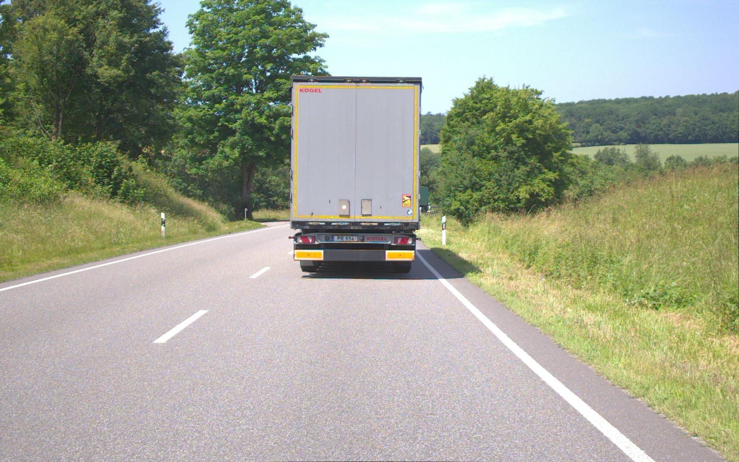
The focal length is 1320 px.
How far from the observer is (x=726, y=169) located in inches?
1509

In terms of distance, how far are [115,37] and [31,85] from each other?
5603 mm

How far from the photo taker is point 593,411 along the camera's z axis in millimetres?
9704

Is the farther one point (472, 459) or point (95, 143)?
point (95, 143)

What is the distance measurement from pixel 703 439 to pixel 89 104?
6014cm

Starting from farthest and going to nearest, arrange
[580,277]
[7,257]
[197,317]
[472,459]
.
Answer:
[7,257], [580,277], [197,317], [472,459]

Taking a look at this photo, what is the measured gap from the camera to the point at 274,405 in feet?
32.4

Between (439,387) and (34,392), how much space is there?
3.30m

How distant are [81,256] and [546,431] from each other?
2340 centimetres

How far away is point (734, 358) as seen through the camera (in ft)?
42.5

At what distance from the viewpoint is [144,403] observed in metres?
9.89

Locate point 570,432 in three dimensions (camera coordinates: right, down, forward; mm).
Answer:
(1366, 1375, 8842)

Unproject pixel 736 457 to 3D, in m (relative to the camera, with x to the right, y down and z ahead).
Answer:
(2.16, 1.34, 7.71)

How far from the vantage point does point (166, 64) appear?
2686 inches

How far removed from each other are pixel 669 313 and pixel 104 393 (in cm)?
973

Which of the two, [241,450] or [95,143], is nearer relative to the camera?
[241,450]

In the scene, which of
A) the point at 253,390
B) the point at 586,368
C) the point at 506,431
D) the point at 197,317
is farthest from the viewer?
the point at 197,317

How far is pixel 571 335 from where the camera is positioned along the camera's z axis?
14.8m

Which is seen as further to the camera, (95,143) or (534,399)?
(95,143)

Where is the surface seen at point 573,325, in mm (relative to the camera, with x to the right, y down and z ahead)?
(2451, 1176, 15683)

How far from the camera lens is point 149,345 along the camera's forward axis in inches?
546

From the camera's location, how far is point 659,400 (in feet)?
32.6

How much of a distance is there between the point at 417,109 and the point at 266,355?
12485 millimetres
